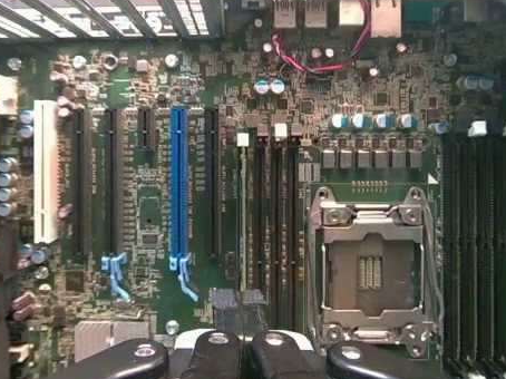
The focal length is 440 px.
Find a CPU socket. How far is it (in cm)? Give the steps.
Position in the image: (369, 246)
Edges: (313, 272), (424, 270)
Size in pixels = sqrt((424 - 313)^2 + (272 - 270)^2) = 111 px
Actual size ≈ 6.8 cm
Distance from the camera = focal length * actual size / size in pixels = 440 * 6.8 / 111 = 27.0 cm
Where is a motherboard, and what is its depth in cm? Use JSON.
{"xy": [184, 182], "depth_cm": 26.7}
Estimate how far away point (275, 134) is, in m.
0.254
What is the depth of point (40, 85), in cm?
27.8
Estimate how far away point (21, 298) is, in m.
0.269
